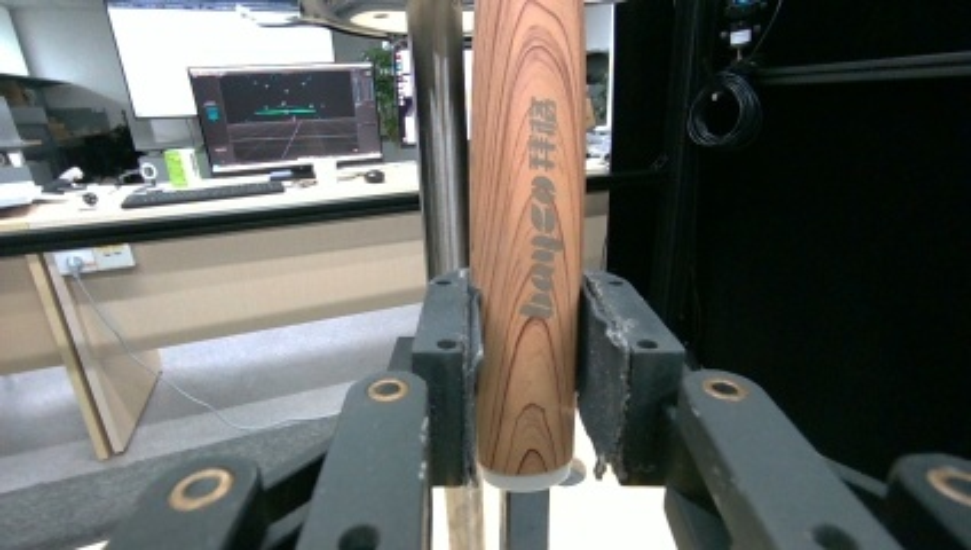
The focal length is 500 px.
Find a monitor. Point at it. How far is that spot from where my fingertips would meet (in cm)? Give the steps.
Where the fingertips would meet: at (528, 308), depth ≈ 11.4 cm
Monitor: at (287, 115), depth ≈ 203.8 cm
Forward = object depth - fingertip depth = 203.8 - 11.4 = 192.4 cm
Right of the fingertips ≈ -82.6 cm
Down from the fingertips ≈ -66.5 cm
Total distance = √(forward² + right² + down²) = √(192.4² + (-82.6)² + (-66.5)²) = 219.7 cm
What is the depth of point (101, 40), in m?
4.180
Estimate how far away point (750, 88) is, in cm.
107.0
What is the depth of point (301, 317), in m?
1.875
